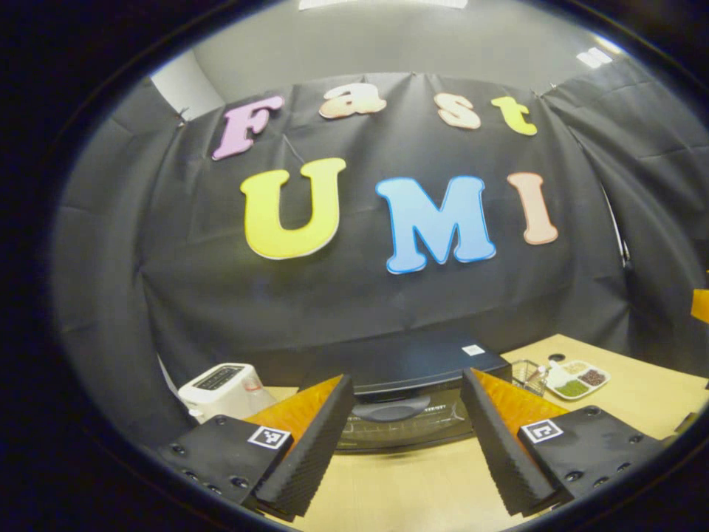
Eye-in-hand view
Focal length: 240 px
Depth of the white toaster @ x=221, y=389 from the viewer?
15.1 in
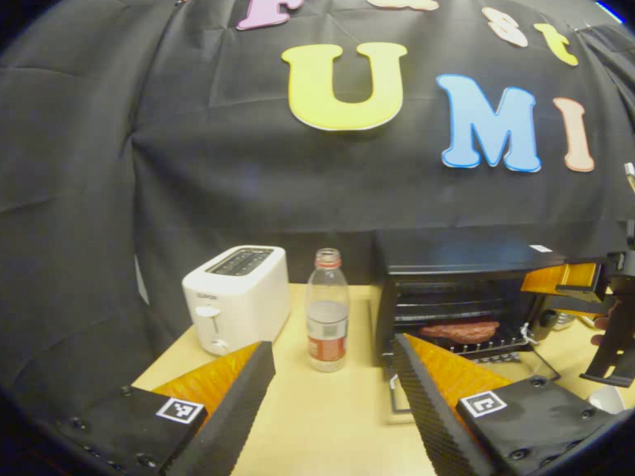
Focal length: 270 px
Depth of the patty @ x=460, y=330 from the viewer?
13.6 in
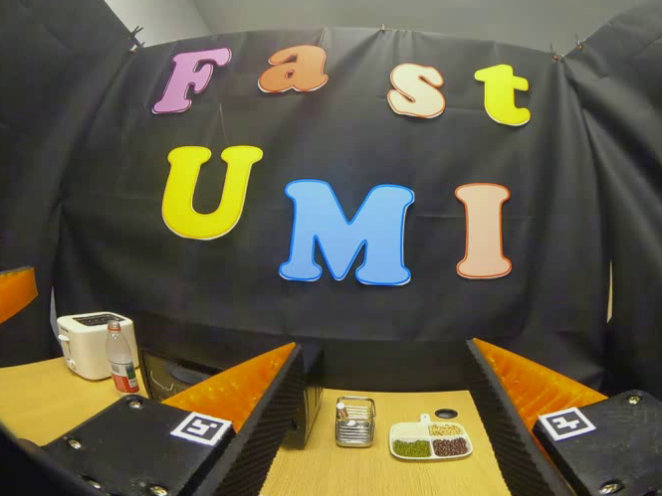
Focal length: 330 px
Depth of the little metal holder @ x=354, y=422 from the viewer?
21.0 in
